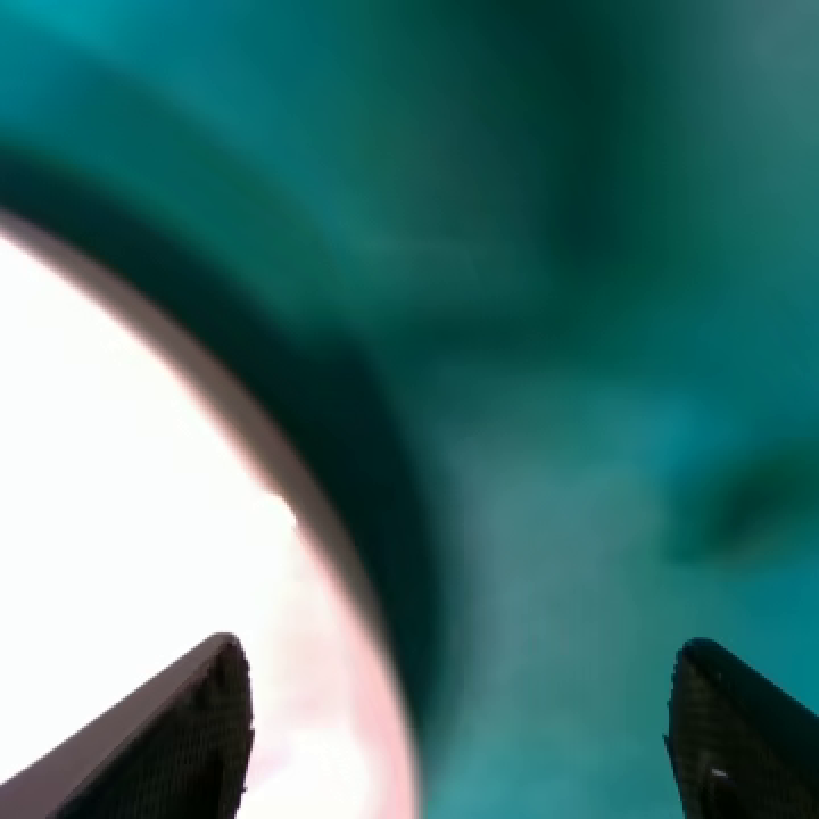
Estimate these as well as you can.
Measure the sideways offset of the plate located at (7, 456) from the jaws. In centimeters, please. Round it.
7 cm to the left to line up with the plate located at (7, 456).

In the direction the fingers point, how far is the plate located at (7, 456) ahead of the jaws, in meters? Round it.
That'd be 0.03 m.

